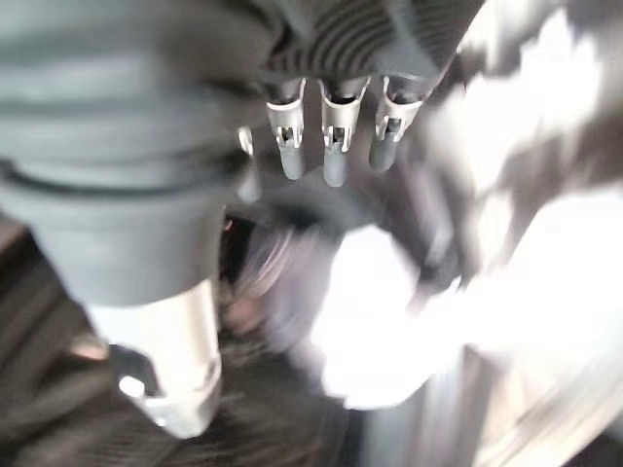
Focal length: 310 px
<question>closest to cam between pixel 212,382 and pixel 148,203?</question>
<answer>pixel 148,203</answer>
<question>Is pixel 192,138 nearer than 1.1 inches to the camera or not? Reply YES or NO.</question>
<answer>NO</answer>
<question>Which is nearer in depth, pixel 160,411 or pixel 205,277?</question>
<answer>pixel 205,277</answer>
